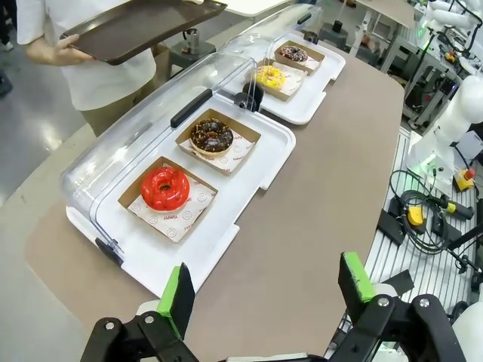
**Question:** Toward the chocolate donut @ column 212, row 137 in the image: is the white tray @ column 149, row 256 moved up or down?
**Answer:** Up.

**Question:** Must the red-glazed donut @ column 164, row 188 go left or right to be in the horizontal centre of the picture?
**Answer:** Right.

**Question:** is a 6.6 inches opening between the fingers too small for the chocolate donut @ column 212, row 137? Return a boolean.
**Answer:** False

**Question:** To bring the white tray @ column 149, row 256 over to the red-glazed donut @ column 164, row 188, does the robot need to move it down or up in the image?
**Answer:** Up.

**Question:** Is the red-glazed donut @ column 164, row 188 under 2 inches across? Return a boolean.
**Answer:** False

**Question:** The camera is staying still. Which way should the white tray @ column 149, row 256 move so it's centred from side to side in the photo?
**Answer:** Right.

